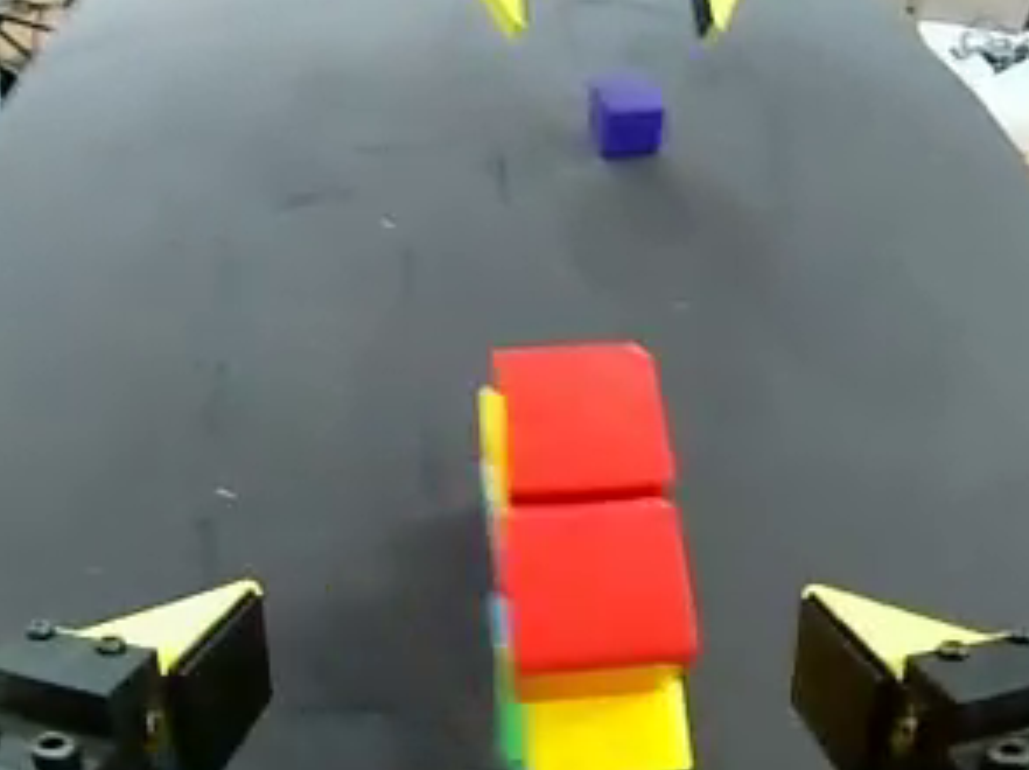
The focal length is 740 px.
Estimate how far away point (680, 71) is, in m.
0.43
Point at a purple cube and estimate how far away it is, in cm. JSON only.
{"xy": [621, 103], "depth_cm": 34.9}
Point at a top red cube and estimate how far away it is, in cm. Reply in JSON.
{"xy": [582, 407], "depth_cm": 13.7}
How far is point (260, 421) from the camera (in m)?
0.27
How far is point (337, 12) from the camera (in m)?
0.47
